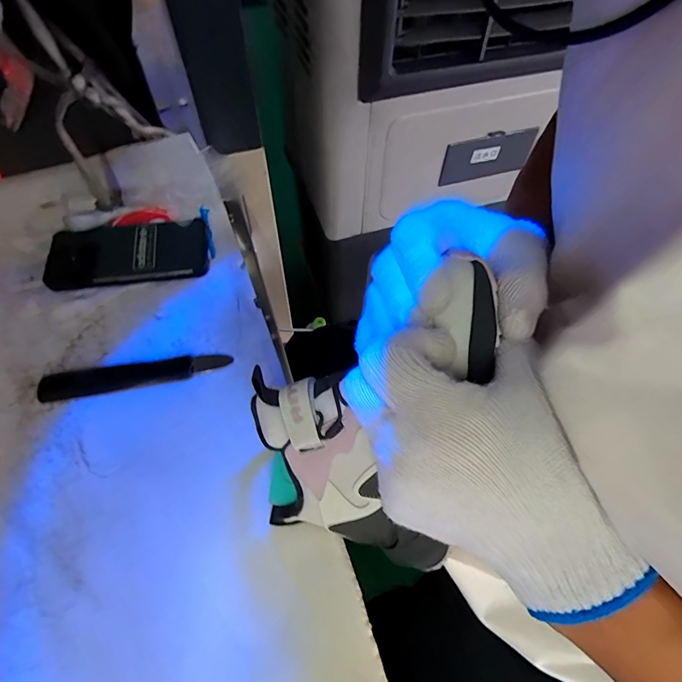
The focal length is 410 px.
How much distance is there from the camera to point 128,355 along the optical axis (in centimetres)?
39.4

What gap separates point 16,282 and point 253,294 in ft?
0.83

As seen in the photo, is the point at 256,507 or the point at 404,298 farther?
the point at 256,507

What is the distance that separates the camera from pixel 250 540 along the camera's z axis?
1.027 ft

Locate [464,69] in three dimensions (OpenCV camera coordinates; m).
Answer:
(0.183, -0.402, 0.602)

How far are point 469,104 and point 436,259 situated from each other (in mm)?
570

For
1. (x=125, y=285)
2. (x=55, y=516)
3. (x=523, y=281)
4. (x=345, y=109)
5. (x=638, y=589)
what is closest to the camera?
(x=638, y=589)

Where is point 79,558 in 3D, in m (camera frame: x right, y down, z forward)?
(-0.195, 0.162, 0.303)

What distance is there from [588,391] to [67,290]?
0.47m

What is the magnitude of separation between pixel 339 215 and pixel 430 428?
2.204ft

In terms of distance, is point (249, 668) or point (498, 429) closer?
point (498, 429)

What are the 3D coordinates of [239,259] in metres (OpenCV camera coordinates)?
(-0.117, -0.093, 0.467)

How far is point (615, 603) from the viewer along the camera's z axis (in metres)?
0.17

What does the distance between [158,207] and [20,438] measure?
0.929 feet

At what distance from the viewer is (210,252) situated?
1.520 feet

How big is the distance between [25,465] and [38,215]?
0.29 meters

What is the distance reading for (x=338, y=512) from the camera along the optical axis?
0.28m

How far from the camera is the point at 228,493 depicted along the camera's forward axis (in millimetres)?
333

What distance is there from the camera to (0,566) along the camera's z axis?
29.7cm

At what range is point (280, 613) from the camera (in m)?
0.30

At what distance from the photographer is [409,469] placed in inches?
6.94

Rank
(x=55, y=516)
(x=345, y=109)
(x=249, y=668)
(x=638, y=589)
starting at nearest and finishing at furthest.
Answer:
(x=638, y=589)
(x=249, y=668)
(x=55, y=516)
(x=345, y=109)
